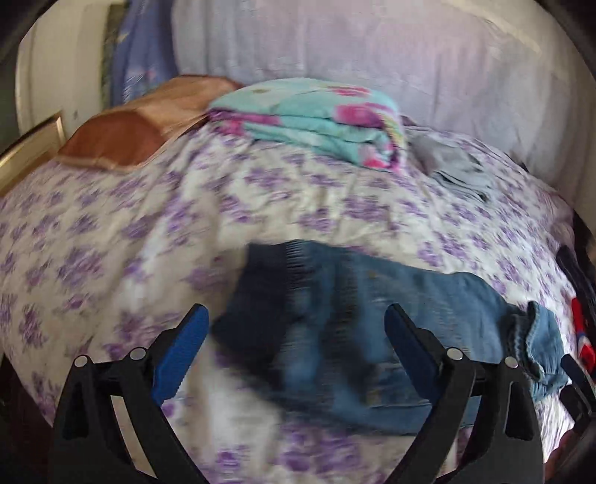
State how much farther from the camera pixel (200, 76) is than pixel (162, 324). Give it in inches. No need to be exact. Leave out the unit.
17
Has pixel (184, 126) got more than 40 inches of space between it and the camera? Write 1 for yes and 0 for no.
0
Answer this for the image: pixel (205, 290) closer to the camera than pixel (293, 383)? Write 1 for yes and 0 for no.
0
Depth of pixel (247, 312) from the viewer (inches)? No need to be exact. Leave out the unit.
6
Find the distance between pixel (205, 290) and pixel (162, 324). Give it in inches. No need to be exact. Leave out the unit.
2
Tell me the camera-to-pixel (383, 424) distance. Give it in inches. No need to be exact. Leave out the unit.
4
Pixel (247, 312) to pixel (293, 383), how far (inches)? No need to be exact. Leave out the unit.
2
